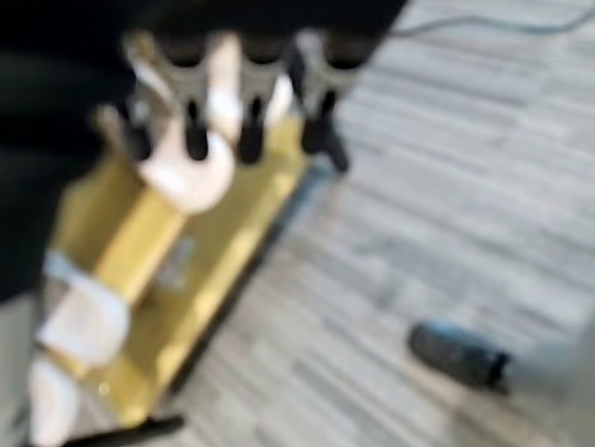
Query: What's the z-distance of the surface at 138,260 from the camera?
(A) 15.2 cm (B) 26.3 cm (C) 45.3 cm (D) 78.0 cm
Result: C
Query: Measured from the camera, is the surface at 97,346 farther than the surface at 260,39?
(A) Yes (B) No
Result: A
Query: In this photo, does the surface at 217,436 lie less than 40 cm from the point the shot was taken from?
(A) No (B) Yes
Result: A
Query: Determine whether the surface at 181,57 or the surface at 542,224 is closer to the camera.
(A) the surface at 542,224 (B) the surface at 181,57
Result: B
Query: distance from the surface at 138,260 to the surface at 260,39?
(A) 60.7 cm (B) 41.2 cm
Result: B
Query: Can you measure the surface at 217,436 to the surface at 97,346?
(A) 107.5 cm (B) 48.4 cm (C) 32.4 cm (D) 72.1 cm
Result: C
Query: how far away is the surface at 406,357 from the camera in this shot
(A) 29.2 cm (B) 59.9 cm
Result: B
